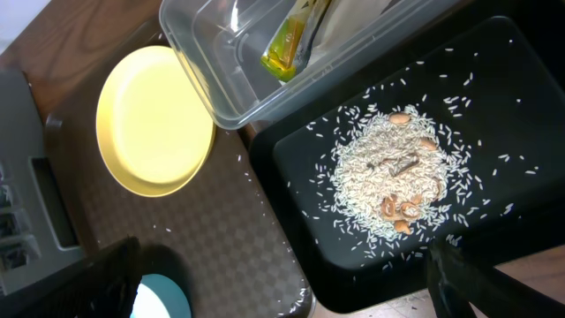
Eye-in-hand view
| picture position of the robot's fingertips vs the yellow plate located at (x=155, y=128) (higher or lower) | lower |
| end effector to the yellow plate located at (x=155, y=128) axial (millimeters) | 281 |
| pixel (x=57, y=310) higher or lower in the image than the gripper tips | lower |
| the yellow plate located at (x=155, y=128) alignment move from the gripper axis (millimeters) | left by 163; down by 48 |
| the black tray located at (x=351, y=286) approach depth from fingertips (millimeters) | 135 |
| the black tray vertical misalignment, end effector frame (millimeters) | down by 165 |
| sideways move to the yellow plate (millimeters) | left by 163 |
